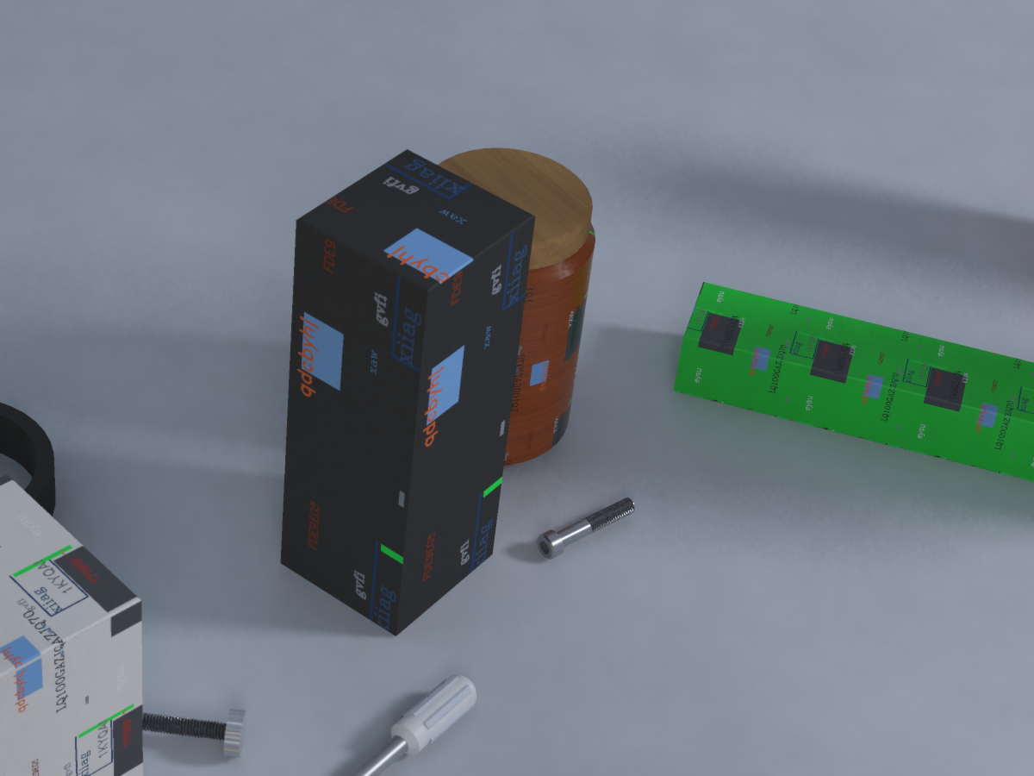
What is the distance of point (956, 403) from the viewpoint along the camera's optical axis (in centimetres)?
111.7

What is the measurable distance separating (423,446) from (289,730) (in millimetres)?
132

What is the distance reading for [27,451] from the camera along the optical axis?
106.0cm

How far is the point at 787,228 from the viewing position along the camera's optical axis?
1.276 metres

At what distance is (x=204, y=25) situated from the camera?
54.18 inches

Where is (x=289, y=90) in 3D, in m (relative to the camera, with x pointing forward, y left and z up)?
(1.332, 0.131, 0.171)

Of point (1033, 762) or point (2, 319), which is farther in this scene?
point (2, 319)

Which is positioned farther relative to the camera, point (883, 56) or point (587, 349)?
point (883, 56)

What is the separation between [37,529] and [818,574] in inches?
14.95

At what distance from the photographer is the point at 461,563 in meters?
1.032

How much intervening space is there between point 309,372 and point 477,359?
7.0 centimetres

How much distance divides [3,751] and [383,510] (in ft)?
0.681

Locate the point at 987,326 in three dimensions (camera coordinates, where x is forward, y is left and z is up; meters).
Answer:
(1.226, -0.248, 0.032)

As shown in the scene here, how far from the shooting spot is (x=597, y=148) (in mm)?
1317

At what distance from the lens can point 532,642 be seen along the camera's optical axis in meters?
1.017

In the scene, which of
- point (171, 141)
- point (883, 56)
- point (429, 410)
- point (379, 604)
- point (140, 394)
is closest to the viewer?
point (429, 410)

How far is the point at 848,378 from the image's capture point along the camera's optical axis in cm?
112.4
